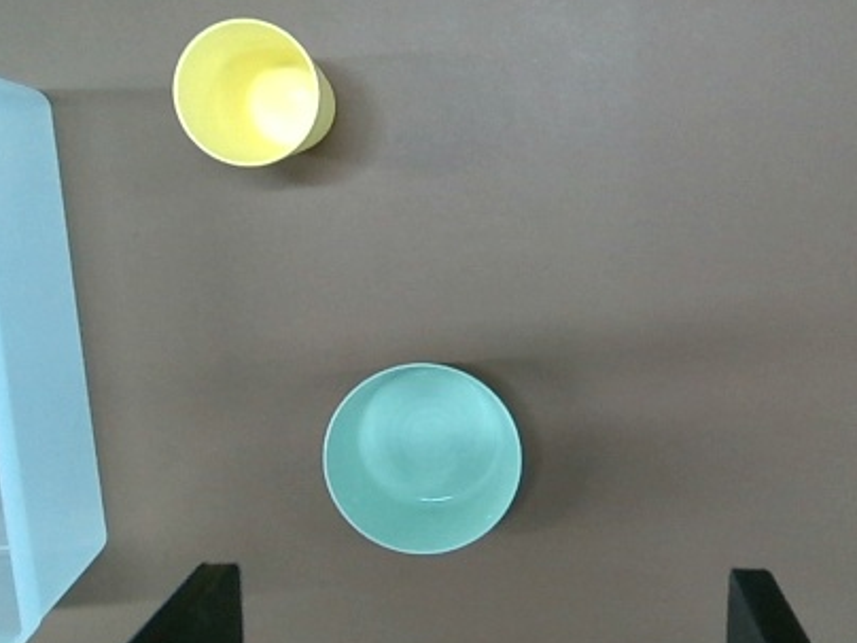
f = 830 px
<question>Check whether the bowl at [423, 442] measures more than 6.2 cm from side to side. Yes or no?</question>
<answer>yes</answer>
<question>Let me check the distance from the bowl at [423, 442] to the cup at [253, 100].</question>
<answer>around 24.4 cm</answer>
